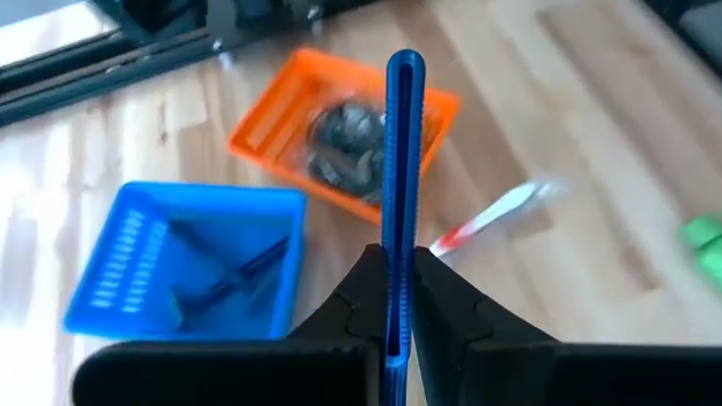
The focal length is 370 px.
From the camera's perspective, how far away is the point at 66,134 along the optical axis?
1.150 feet

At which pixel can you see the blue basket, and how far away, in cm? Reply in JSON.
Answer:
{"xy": [189, 266], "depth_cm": 28.2}

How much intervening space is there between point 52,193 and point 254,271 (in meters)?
0.21

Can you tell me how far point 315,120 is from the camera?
284 millimetres

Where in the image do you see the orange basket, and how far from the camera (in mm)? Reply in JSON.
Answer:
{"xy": [336, 133], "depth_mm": 272}

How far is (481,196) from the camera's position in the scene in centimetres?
27.4

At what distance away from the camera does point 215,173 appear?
312 millimetres

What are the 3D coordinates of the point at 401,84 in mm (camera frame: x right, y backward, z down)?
(9, -81, -26)

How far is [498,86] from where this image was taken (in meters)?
0.31

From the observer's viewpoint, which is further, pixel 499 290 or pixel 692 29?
pixel 692 29

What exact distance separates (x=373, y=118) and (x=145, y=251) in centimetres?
19.0

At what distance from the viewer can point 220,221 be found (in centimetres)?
28.5

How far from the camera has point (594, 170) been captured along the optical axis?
0.885 feet

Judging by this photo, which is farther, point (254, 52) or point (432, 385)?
point (254, 52)

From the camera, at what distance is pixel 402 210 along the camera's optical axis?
9.0 cm

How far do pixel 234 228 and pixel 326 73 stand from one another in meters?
0.14

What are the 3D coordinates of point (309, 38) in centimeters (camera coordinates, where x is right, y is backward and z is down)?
(-5.0, -35.8, -15.8)

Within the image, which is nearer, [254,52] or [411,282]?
[411,282]

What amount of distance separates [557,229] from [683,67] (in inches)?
7.03
